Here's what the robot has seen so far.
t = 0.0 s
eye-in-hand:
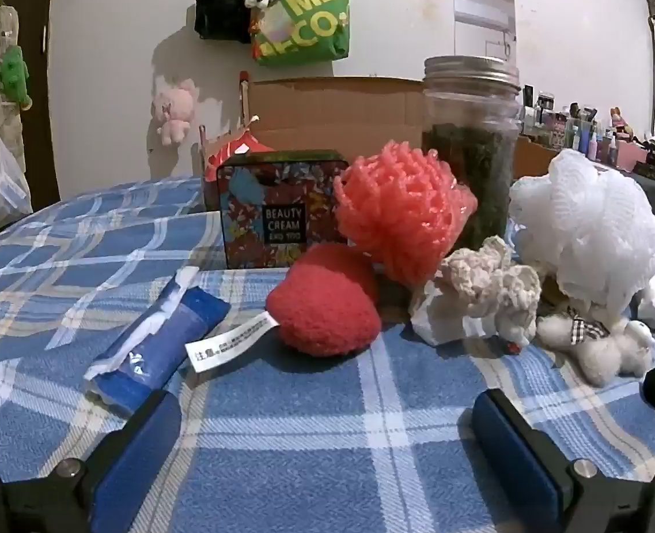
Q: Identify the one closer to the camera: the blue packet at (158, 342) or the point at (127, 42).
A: the blue packet at (158, 342)
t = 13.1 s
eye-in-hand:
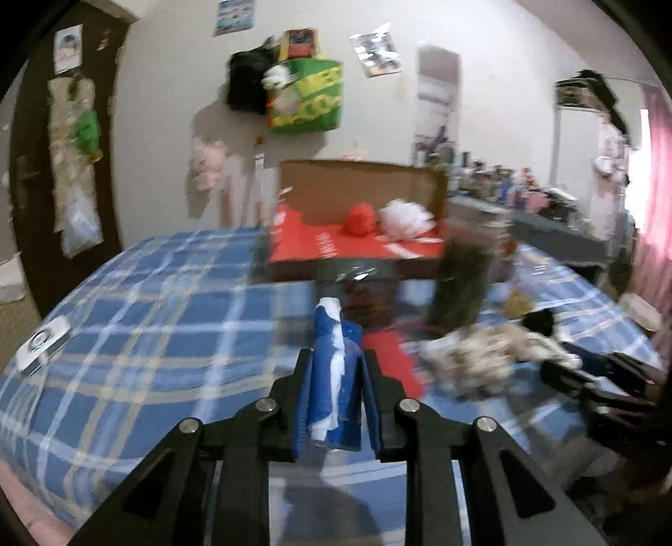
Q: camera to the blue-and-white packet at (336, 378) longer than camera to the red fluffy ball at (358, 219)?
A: no
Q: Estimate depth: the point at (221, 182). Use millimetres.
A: roughly 1164 millimetres
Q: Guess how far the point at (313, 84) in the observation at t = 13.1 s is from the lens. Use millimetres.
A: roughly 837 millimetres
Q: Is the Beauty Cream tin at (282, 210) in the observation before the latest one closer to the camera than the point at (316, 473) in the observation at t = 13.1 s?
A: no
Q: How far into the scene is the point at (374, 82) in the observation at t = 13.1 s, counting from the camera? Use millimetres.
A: roughly 1009 millimetres
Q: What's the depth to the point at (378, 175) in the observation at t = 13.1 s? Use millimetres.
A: roughly 487 millimetres
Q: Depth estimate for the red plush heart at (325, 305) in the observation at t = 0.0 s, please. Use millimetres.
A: roughly 126 millimetres
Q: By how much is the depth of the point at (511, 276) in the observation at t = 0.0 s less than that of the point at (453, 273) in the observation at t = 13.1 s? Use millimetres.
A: 76 millimetres
